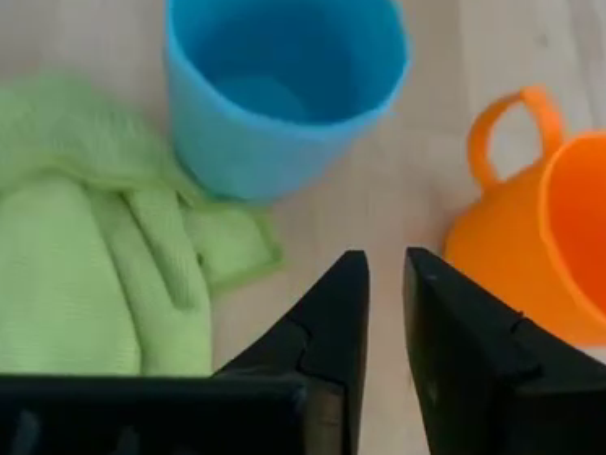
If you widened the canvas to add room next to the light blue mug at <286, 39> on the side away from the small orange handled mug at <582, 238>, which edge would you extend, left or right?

Left

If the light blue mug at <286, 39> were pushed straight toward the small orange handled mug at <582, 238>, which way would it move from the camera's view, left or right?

Right

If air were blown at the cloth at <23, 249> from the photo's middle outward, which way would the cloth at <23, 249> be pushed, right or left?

Left

